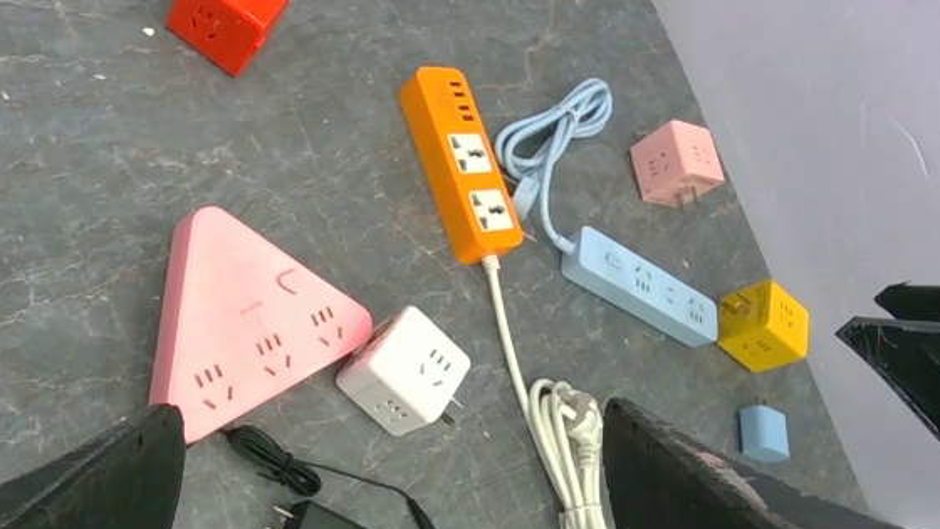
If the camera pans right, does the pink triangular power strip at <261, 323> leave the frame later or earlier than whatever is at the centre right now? earlier
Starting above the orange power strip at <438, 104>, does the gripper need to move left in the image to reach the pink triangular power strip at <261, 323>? yes
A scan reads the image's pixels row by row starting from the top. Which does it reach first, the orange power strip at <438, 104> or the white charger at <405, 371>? the orange power strip
